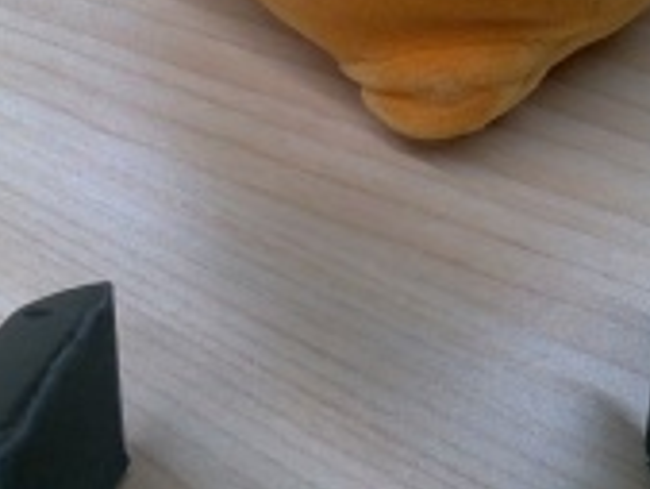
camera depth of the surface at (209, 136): 13.5 cm
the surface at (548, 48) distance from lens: 11.7 cm
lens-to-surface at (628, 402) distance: 11.2 cm
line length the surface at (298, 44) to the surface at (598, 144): 5.3 cm
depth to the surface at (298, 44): 14.6 cm
